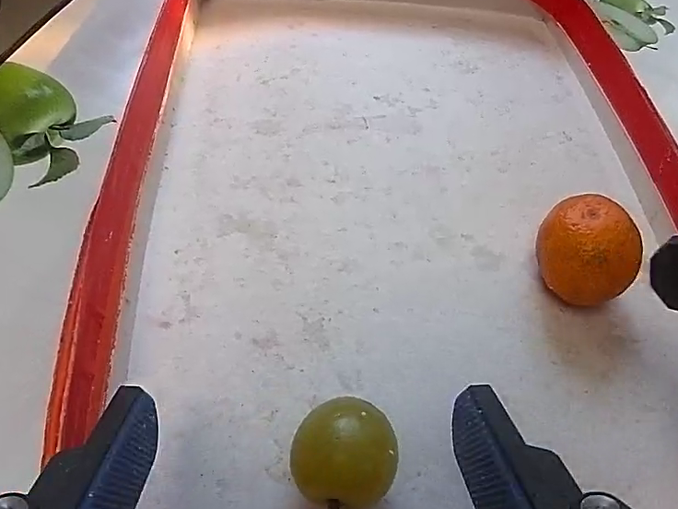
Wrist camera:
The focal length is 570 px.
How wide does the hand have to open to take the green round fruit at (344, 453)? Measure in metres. 0.026 metres.
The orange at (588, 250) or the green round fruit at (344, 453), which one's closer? The green round fruit.
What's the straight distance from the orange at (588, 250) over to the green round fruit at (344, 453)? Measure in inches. 3.8 inches.
